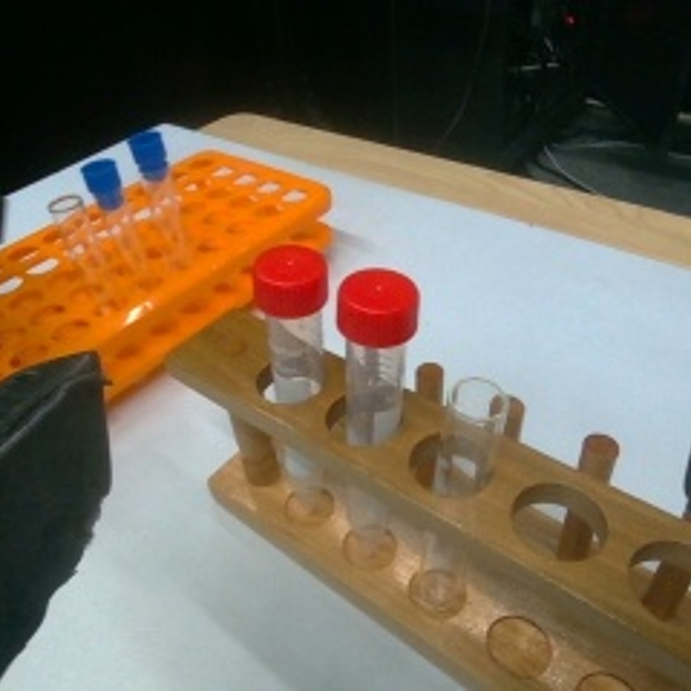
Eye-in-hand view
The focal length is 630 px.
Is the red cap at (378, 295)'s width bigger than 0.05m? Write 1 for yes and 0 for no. 0
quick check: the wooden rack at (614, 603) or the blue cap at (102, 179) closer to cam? The wooden rack.
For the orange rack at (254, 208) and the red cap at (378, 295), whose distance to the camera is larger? The orange rack.
